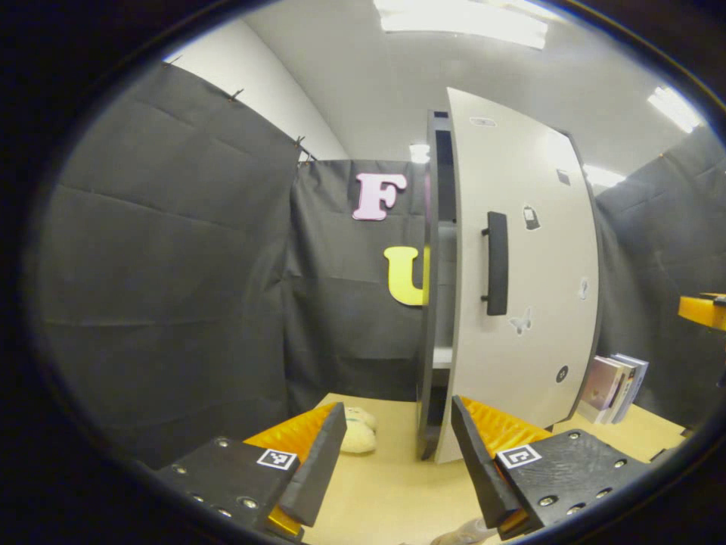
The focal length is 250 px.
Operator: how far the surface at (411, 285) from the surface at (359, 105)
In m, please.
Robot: Approx. 2.55 m
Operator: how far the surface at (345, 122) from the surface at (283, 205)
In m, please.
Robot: Approx. 2.17 m
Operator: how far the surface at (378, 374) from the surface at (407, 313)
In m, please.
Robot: Approx. 0.38 m
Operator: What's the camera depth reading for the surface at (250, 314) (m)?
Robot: Approx. 1.02 m
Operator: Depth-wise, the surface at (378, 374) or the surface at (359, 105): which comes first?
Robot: The surface at (378, 374)
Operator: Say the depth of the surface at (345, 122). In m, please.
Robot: Approx. 2.56 m
